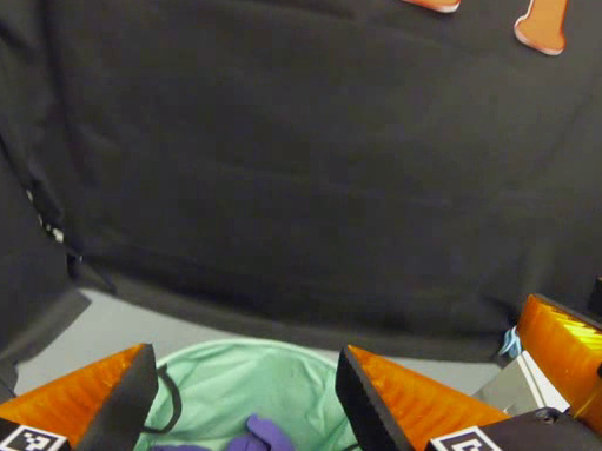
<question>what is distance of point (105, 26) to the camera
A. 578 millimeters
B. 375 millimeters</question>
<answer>A.</answer>
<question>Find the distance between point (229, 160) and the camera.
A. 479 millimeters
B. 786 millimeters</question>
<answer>B.</answer>
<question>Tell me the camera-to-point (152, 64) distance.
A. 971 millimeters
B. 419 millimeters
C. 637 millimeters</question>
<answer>C.</answer>
